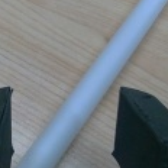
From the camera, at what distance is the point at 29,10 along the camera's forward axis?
0.543 feet

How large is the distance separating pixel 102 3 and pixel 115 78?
0.047 meters

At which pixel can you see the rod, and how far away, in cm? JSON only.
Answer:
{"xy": [123, 42], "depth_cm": 15.4}

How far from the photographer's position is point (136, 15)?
16.3cm

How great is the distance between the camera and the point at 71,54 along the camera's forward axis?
154mm

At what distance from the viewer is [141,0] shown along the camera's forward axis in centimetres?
17.0

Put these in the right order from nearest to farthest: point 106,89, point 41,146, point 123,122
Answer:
point 123,122, point 41,146, point 106,89

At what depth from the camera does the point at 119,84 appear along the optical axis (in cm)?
14.9

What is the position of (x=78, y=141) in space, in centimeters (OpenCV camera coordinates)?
(-0.2, 2.4, 13.2)

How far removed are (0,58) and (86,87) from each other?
44 millimetres

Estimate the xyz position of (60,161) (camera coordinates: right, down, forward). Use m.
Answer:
(-0.010, 0.031, 0.127)

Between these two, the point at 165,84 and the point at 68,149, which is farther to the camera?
the point at 165,84

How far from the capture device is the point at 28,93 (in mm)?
141

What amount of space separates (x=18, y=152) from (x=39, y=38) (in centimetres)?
6.0

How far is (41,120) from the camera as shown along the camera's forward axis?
5.32 inches

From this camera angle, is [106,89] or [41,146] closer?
[41,146]

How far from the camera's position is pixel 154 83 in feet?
0.496
